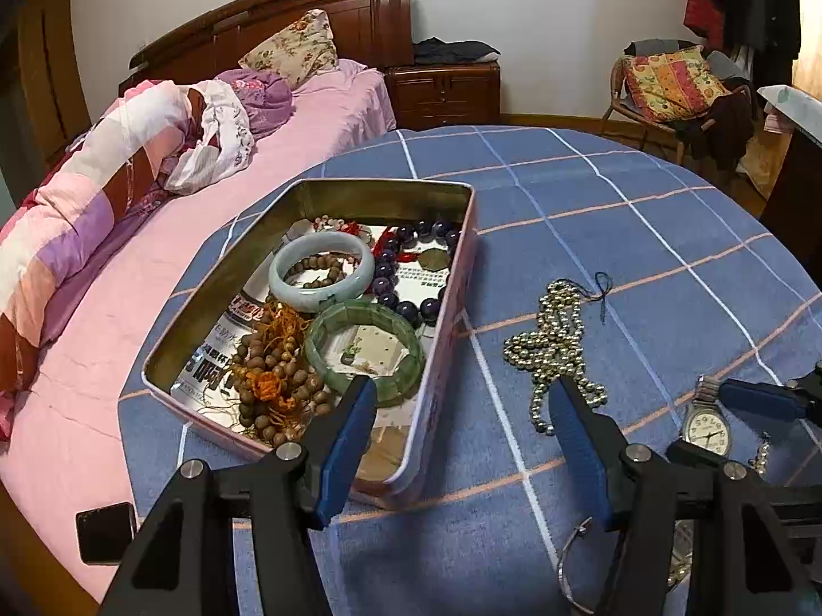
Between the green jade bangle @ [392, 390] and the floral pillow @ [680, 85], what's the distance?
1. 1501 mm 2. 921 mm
1.
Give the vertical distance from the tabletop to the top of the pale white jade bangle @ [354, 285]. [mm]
24 mm
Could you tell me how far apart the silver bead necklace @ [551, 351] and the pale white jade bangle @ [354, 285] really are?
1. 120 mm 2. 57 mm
1.
